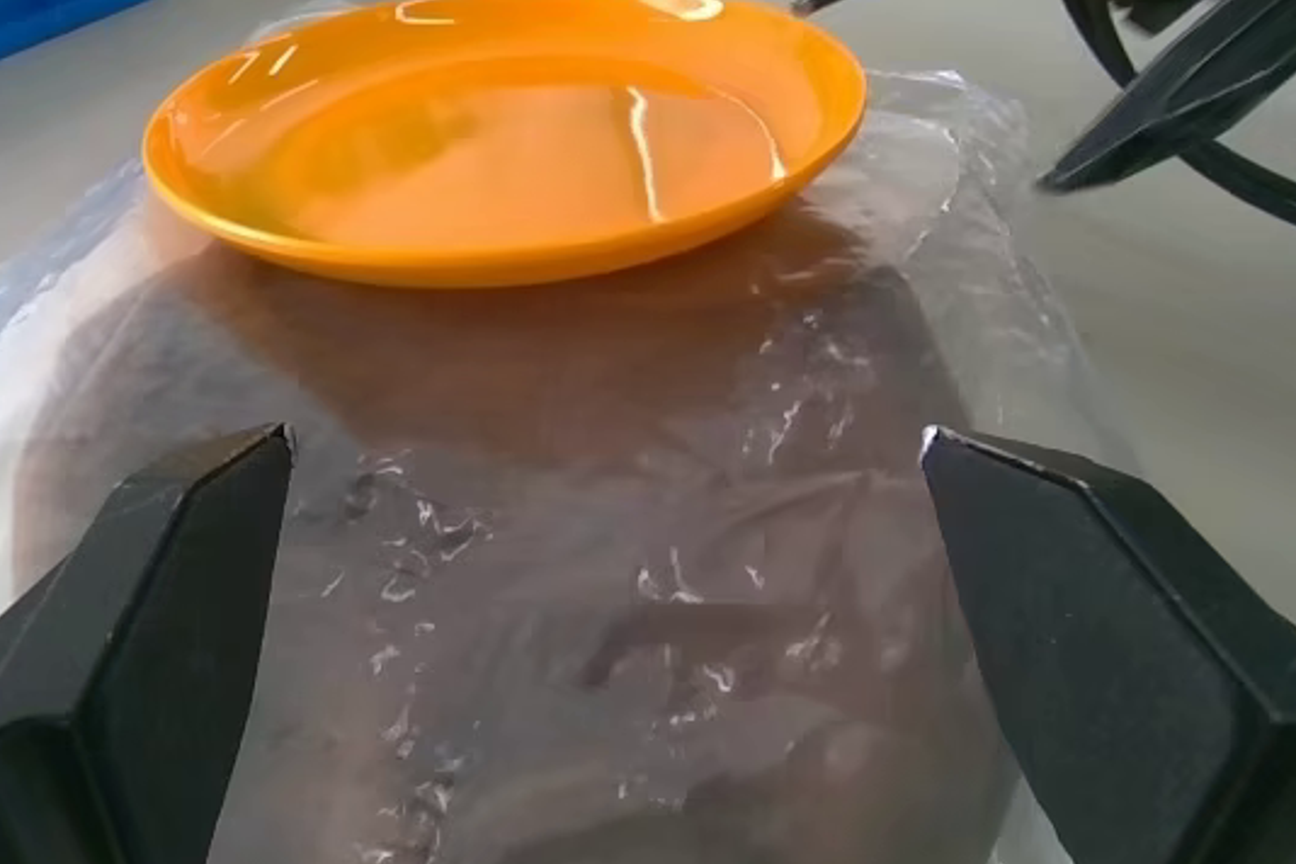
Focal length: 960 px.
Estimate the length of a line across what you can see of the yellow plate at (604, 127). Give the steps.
Real size ≈ 15.6 cm
Edge pixels: (147, 167), (862, 105)
Size in the image = √((862 − 147)² + (167 − 105)²) = 718 px
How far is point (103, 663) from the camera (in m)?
0.062
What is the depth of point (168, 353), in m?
0.178
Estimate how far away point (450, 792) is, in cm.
11.8
